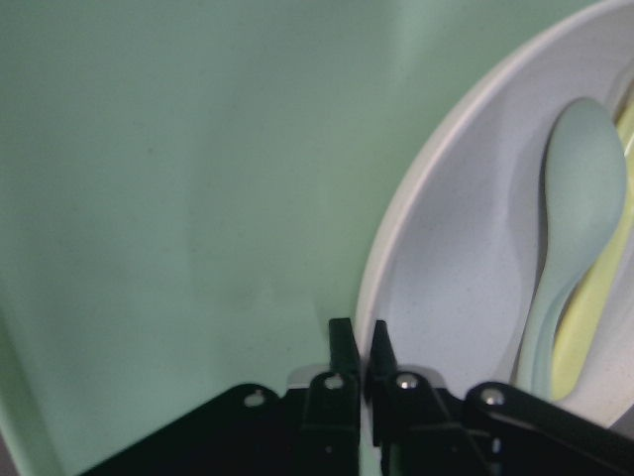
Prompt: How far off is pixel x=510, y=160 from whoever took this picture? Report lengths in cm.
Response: ~17.4 cm

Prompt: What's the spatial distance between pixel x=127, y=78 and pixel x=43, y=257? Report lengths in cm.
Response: ~5.1 cm

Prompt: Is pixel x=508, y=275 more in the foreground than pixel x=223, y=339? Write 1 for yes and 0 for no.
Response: 0

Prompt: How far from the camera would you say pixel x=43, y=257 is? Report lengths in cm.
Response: ~12.1 cm

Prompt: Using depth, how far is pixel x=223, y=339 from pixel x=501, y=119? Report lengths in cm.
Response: ~12.3 cm

